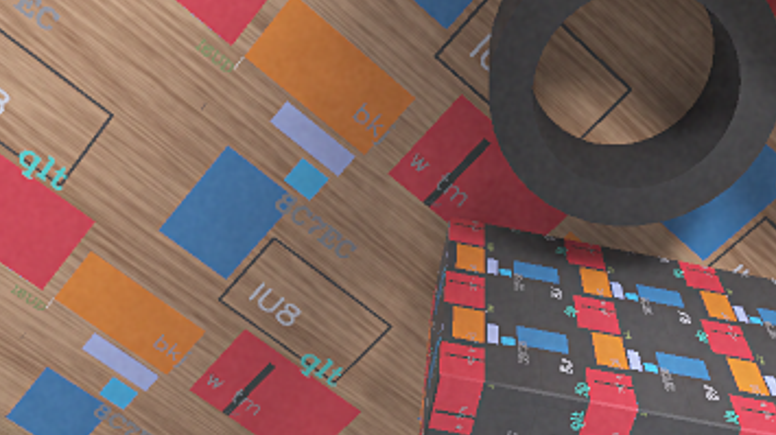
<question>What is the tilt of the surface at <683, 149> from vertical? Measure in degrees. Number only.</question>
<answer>0</answer>
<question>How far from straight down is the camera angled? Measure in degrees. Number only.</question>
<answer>25</answer>
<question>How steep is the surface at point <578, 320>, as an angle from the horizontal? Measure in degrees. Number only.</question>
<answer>90</answer>
